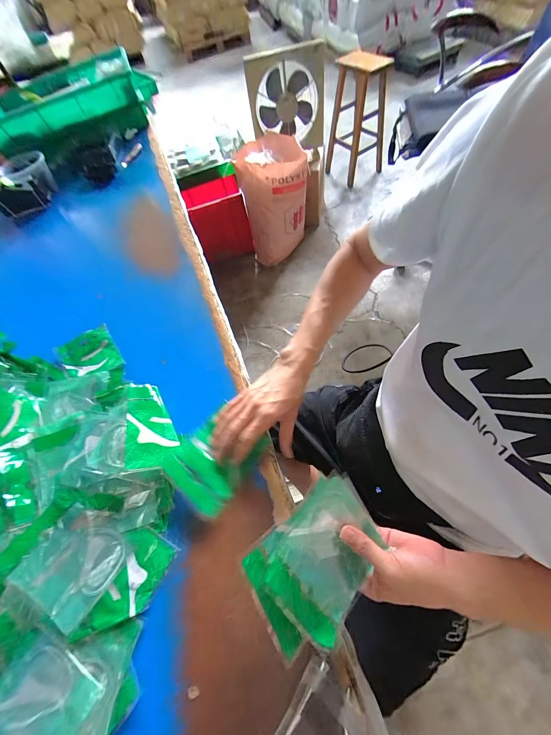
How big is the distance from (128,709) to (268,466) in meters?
0.278

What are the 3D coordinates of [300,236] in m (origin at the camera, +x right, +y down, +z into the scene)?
(0.145, -0.757, 1.524)

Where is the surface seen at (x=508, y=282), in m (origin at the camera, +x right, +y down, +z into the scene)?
(0.186, -0.068, 0.210)

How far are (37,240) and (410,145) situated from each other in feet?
4.876

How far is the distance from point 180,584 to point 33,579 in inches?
7.06

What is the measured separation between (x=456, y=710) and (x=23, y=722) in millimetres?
975

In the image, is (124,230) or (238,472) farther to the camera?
(124,230)

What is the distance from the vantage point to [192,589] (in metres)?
0.325

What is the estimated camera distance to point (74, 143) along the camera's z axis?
40.26 inches

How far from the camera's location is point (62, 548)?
0.338 meters

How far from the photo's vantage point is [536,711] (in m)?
0.677

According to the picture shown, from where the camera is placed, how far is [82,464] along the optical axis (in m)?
0.371

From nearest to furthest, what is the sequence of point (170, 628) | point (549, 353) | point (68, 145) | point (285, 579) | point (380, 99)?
point (549, 353) < point (285, 579) < point (170, 628) < point (68, 145) < point (380, 99)

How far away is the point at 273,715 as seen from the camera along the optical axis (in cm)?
25.5

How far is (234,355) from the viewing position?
1.595 ft

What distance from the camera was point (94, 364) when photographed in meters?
0.510

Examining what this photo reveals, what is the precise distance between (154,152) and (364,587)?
131.0 centimetres

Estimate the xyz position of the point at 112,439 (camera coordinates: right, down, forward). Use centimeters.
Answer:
(-24.1, 10.6, 38.8)

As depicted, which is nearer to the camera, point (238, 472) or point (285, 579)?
point (285, 579)

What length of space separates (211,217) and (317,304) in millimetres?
1281

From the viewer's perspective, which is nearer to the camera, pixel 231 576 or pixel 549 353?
pixel 549 353

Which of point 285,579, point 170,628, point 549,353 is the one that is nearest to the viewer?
point 549,353

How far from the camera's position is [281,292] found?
153.9 centimetres
